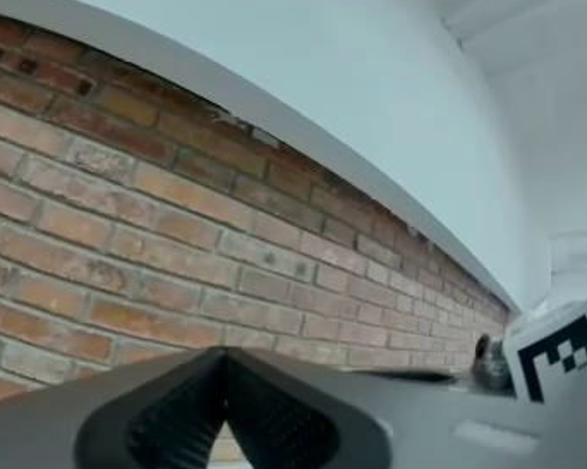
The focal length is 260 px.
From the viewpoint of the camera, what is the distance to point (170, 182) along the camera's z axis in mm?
398

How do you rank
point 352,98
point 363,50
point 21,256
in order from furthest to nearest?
point 363,50, point 352,98, point 21,256

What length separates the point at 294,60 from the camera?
41.0cm

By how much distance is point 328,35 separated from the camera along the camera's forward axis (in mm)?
484

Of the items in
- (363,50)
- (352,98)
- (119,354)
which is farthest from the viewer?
(363,50)

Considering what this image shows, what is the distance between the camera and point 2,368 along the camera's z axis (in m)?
0.20

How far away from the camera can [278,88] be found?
1.255 feet

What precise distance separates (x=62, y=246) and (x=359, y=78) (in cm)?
65.6

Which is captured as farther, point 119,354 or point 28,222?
point 119,354

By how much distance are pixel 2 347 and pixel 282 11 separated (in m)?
0.76

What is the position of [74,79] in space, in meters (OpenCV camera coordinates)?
(-0.351, -0.266, 0.292)

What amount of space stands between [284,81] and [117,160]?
0.30 m

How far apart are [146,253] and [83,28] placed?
37.7cm

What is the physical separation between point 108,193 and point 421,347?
1.06m

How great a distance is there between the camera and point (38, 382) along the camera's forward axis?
238 mm

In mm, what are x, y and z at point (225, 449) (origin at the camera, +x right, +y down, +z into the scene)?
(-110, 432, 424)

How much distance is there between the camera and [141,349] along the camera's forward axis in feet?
1.14

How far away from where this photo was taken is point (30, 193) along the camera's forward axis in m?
0.25

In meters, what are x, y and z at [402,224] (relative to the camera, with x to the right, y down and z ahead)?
(0.348, -0.031, 0.833)

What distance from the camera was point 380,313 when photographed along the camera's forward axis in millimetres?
737

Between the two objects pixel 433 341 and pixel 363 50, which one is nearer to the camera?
pixel 363 50

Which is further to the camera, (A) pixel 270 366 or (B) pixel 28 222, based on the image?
(B) pixel 28 222

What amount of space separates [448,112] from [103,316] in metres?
1.19
